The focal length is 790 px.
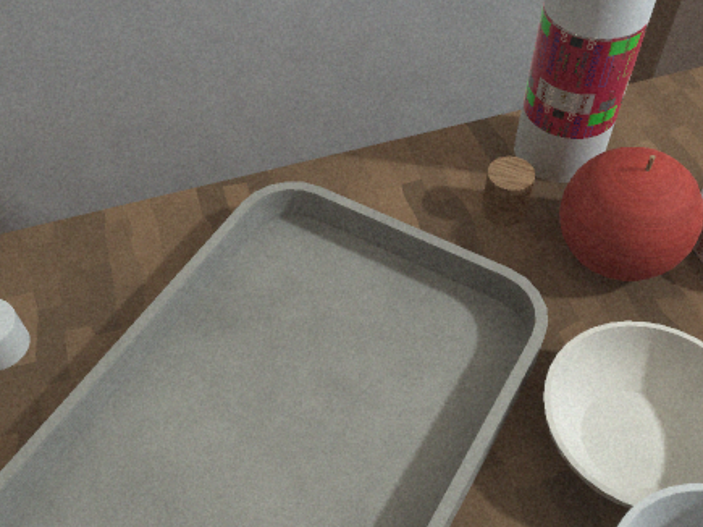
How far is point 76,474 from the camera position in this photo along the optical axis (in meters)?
0.408

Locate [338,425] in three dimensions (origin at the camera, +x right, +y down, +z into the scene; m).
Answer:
(-0.007, 0.088, 0.423)

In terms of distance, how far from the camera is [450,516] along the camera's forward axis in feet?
1.215

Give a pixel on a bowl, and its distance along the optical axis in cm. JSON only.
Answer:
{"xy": [650, 413], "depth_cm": 42.4}

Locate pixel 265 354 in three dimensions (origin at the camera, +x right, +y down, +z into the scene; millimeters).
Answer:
(-49, 53, 450)

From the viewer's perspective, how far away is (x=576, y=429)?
0.416 meters

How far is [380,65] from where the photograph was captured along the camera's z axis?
80.1 cm

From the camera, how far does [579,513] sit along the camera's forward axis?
39.5cm

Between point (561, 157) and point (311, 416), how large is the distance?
23.6 centimetres

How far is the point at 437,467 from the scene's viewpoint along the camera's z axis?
1.336 ft

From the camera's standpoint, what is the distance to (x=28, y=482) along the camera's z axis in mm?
396

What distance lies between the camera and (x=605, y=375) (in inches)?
16.97
